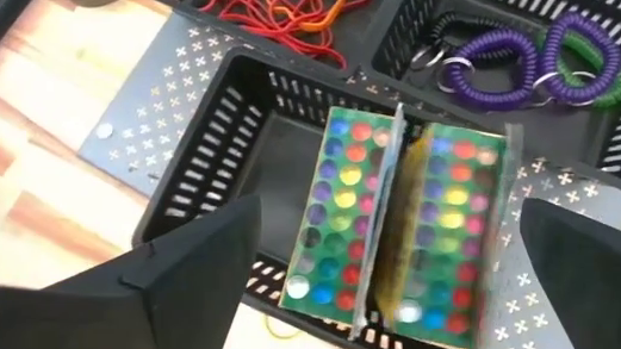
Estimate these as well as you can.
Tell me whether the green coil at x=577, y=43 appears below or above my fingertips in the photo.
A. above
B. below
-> A.
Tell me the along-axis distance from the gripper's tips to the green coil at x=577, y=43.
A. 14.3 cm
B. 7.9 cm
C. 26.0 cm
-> A.
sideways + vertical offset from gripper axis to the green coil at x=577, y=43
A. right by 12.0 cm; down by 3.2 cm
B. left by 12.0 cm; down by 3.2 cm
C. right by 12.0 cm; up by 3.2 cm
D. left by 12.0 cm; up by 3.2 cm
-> C.
